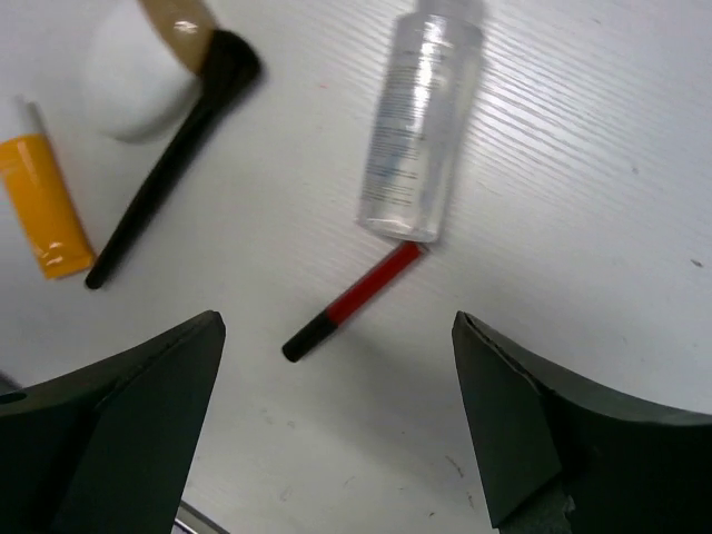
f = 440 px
(1) Which lies at a shorter distance from the camera: the spot at pixel (583, 363) or the spot at pixel (386, 456)?
Solution: The spot at pixel (583, 363).
(2) What depth would a depth sensor at the camera report for the spot at pixel (298, 299)?
Solution: 0.259 m.
(3) I wonder if the spot at pixel (112, 160) is further away from the camera than the spot at pixel (25, 487). Yes or no?
Solution: Yes.
(4) Where along the depth axis is the spot at pixel (643, 315), counting from the camera?
Solution: 0.210 m.
(5) I need to know if the spot at pixel (523, 151) is closer than 0.4 m to the camera. Yes or no?
Solution: Yes.
(6) what is distance between the spot at pixel (112, 160) and the spot at pixel (25, 487)
Solution: 0.262 m.
(7) need distance the spot at pixel (298, 299) to the spot at pixel (643, 315)
Solution: 0.181 m.
(8) So how far is the spot at pixel (386, 456) from the spot at pixel (583, 363)?
Solution: 0.125 m.
